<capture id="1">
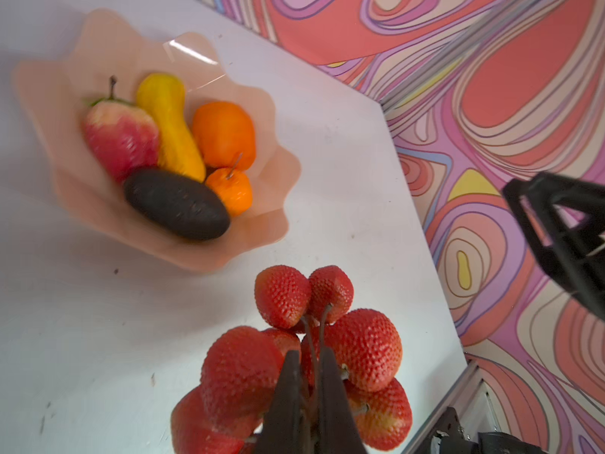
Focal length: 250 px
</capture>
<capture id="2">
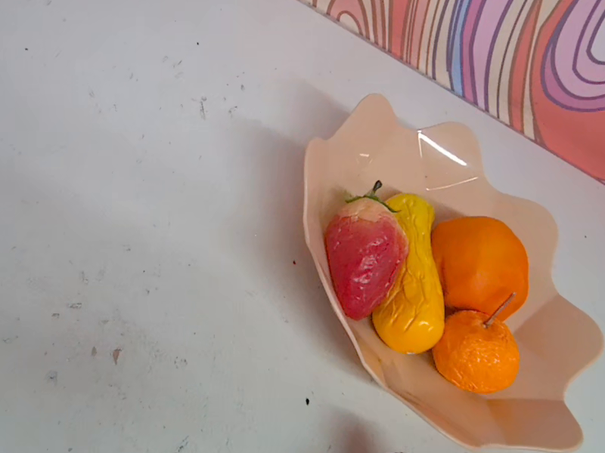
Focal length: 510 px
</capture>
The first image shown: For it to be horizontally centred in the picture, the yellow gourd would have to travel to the right.
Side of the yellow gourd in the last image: right.
